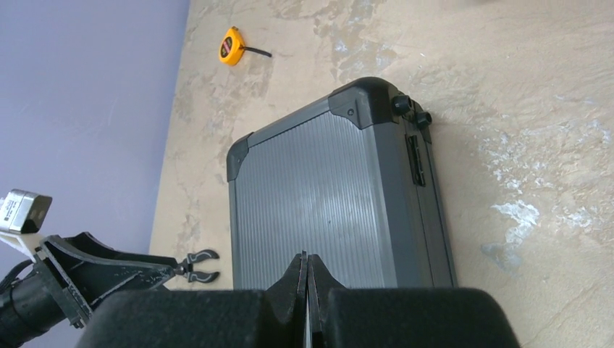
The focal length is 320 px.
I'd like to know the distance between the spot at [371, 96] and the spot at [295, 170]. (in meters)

0.097 m.

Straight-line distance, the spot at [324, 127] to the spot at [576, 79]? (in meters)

0.197 m.

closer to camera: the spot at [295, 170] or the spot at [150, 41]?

The spot at [295, 170].

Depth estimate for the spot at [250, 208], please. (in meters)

0.334 m.

